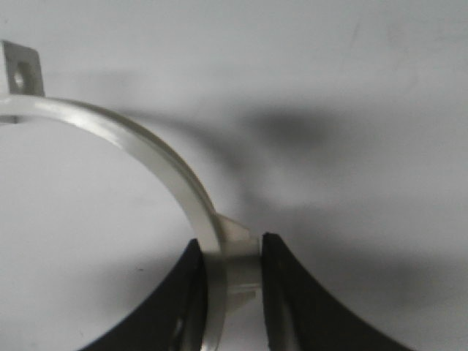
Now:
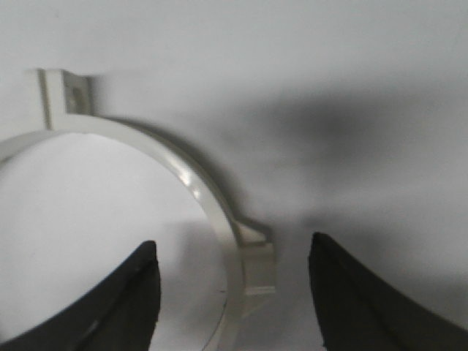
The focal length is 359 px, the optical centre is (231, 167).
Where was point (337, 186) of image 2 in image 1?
[241, 179]
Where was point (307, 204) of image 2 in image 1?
[216, 194]
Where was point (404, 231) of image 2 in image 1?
[293, 219]
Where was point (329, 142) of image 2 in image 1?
[236, 142]
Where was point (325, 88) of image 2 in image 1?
[234, 97]
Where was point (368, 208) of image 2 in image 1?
[265, 199]
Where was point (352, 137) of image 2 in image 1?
[255, 139]
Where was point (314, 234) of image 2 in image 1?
on the gripper
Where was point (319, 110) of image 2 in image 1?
[229, 115]
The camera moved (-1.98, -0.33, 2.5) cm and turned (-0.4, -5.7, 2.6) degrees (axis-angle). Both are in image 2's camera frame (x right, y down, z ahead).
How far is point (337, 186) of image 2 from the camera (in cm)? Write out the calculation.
Same point in image 1: (241, 179)
Lens distortion: small
With the camera's turn undone = (241, 179) rotated by (0.4, 5.7, -2.6) degrees = (277, 175)
Disparity in x = 277 - 337 = -60 px
Pixels from centre = 277 - 231 = 46 px
Depth = (focal length * move right - pixels from centre * move ahead) / disparity = (359 * (-1.98) - 46 * 2.5) / (-60) = (-710.82 - 115) / (-60) = -825.82 / (-60) = 13.8 cm
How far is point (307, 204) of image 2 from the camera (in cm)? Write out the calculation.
Same point in image 1: (216, 194)
Lens distortion: small
With the camera's turn undone = (216, 194) rotated by (0.4, 5.7, -2.6) degrees = (253, 191)
Disparity in x = 253 - 307 = -54 px
Pixels from centre = 253 - 231 = 22 px
Depth = (focal length * move right - pixels from centre * move ahead) / disparity = (359 * (-1.98) - 22 * 2.5) / (-54) = (-710.82 - 55) / (-54) = -765.82 / (-54) = 14.2 cm
